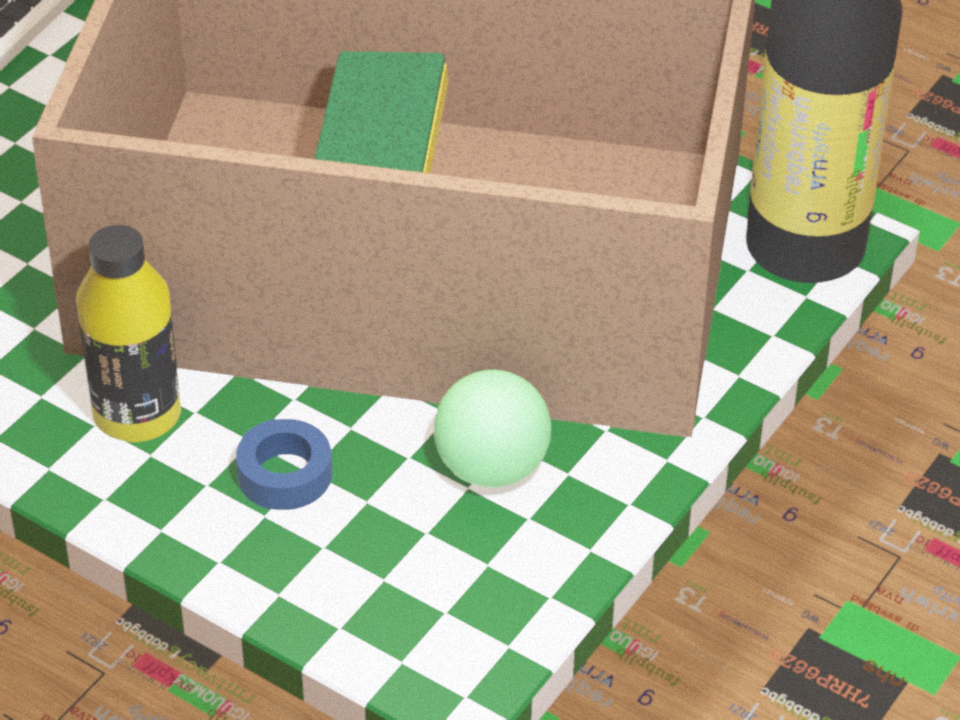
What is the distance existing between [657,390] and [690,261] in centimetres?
10.4

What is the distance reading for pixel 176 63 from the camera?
1.692 meters

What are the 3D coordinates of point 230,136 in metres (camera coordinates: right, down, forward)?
(-0.163, -0.146, 1.696)

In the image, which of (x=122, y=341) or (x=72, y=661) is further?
(x=72, y=661)

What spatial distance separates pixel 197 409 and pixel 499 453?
0.650 feet

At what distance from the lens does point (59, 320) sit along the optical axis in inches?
60.58

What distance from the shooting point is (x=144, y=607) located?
57.15 inches

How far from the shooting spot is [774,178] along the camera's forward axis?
1.562m

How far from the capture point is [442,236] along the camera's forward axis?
143.6 cm

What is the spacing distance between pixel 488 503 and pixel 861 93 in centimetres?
32.2

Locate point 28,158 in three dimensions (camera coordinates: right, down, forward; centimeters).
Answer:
(-29.4, -13.1, 168.4)

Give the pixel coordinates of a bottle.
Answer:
[127,339]

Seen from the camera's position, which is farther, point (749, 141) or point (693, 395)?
point (749, 141)

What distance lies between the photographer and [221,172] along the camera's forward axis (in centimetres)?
143.1

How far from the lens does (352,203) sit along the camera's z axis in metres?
1.430

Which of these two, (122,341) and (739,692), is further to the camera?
(739,692)

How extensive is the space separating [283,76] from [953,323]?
3.606 feet

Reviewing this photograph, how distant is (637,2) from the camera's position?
1.610m
